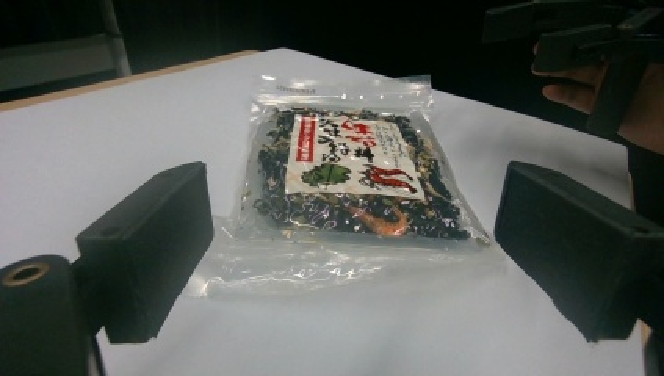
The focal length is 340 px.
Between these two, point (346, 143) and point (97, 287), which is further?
point (346, 143)

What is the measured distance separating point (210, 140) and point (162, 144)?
4.1 centimetres

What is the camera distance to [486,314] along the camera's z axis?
0.184 metres

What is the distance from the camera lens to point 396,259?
210 millimetres

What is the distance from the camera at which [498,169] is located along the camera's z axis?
12.51 inches

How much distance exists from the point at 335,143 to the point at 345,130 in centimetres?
2.8

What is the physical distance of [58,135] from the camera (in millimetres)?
292

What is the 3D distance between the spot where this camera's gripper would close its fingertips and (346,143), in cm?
18.3

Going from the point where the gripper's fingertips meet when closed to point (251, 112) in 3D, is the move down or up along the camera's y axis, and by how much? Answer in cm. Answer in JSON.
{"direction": "up", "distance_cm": 7.6}

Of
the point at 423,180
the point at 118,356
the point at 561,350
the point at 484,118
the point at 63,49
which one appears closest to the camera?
the point at 118,356

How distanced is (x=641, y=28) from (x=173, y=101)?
399 mm

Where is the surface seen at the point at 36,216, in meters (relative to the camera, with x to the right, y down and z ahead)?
(-0.185, 0.018, 0.211)

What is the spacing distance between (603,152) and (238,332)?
420 millimetres

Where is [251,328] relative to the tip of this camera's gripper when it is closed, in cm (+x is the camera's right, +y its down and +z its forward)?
(-4.4, 7.3, 5.7)

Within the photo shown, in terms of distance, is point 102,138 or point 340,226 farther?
point 102,138

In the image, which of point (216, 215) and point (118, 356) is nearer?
point (118, 356)

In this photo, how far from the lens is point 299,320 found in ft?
0.560

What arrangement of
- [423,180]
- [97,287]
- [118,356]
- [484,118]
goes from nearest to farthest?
1. [97,287]
2. [118,356]
3. [423,180]
4. [484,118]

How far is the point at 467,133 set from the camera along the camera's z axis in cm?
37.6

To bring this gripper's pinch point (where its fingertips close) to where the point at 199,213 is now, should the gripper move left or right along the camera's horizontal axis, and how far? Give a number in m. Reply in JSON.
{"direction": "left", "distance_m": 0.040}

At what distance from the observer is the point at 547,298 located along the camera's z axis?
7.73 inches

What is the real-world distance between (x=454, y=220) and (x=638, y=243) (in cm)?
17.0

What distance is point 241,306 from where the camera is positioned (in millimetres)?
174

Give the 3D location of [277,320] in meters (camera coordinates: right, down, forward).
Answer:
(-0.027, 0.066, 0.170)

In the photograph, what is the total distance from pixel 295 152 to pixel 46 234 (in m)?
0.166

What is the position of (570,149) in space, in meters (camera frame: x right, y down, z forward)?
(0.262, -0.042, 0.370)

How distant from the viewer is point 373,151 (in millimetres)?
284
